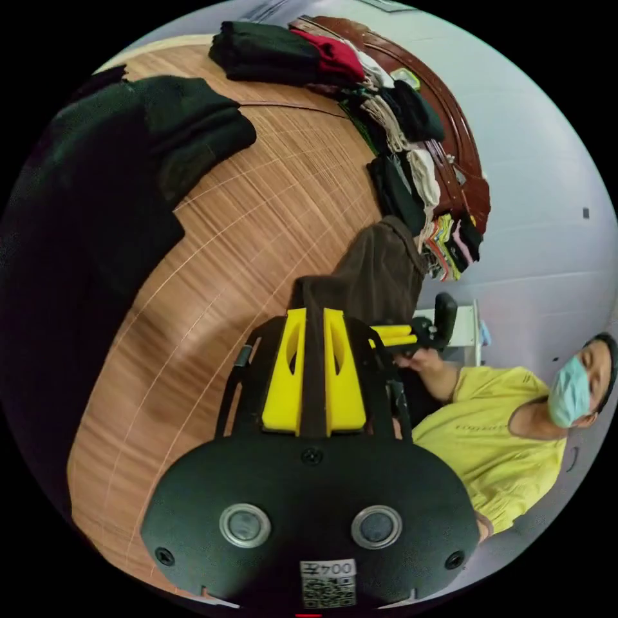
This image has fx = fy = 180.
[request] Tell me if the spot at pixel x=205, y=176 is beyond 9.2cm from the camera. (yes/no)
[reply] Yes.
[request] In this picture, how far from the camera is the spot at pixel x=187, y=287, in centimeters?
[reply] Approximately 21.9cm.
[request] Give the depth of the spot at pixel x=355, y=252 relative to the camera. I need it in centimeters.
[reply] Approximately 42.9cm.
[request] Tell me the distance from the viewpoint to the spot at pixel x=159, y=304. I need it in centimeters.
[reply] Approximately 19.1cm.
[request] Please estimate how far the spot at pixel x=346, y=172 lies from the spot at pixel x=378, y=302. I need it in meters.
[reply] Approximately 0.472m.
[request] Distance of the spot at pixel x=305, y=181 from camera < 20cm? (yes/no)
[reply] No.
